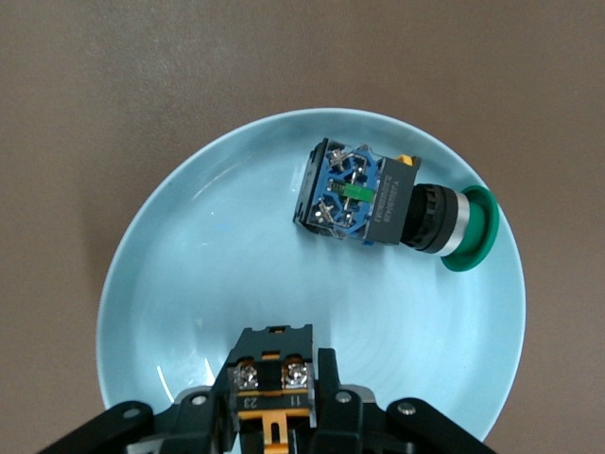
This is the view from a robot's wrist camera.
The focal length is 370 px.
Can you measure the light blue plate located at (180, 284) to the orange switch located at (274, 375)? (in millimetres) Number only. 61
How far back from the lens is the orange switch located at (274, 375)? (in millimetres) Number only. 116
At what distance from the camera does the spot at (70, 136) appear? (in millimetres) Number only. 144
Looking at this photo, is the spot at (580, 276) or the spot at (198, 257) farther from where the picture was taken? spot at (580, 276)
Which of the spot at (239, 42) or the spot at (490, 379) is the shorter distance from the camera? spot at (239, 42)
Depth of the light blue plate located at (180, 284) from the viewer? (in millimetres) Number only. 153
What's the camera depth reading for the spot at (329, 271)? (in millimetres) Number only. 167
